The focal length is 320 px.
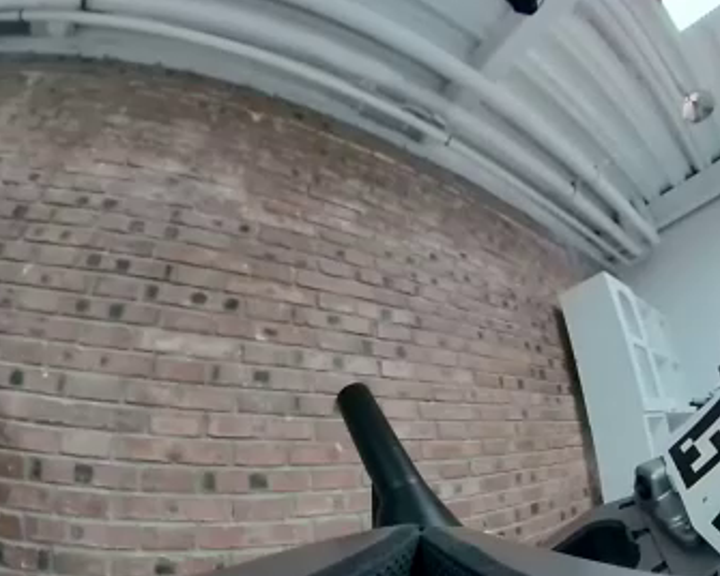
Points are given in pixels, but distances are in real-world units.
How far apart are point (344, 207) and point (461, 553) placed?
1136 mm

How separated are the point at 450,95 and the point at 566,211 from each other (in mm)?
1031

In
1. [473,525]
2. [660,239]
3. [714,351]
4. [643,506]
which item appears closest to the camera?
[643,506]

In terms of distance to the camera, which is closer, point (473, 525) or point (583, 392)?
point (473, 525)

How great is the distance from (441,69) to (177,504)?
5.176 ft

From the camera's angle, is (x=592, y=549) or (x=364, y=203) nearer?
(x=592, y=549)

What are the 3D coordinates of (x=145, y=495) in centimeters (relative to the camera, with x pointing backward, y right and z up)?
(-50.8, -44.3, -37.7)

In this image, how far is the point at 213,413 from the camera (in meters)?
0.65

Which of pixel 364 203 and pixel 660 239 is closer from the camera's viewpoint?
pixel 364 203

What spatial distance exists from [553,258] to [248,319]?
1.76 m

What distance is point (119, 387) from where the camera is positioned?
59.5cm

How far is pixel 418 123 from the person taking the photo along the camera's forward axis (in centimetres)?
139.3

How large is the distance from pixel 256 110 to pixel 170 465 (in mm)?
1210

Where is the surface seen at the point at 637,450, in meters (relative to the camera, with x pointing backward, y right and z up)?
(-0.863, 1.063, -0.576)

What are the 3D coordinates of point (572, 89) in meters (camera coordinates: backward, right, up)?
(-1.535, 1.121, 1.190)

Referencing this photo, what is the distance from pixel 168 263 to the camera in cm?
78.2

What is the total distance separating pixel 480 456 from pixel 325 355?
574 millimetres

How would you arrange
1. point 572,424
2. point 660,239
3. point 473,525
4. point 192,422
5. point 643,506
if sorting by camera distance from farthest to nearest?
point 660,239
point 572,424
point 473,525
point 192,422
point 643,506

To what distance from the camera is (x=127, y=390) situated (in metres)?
0.60

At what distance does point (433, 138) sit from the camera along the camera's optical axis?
4.854 feet

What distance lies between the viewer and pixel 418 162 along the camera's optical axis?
1534mm

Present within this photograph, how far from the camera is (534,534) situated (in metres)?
0.78

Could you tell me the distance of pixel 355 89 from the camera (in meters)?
1.26
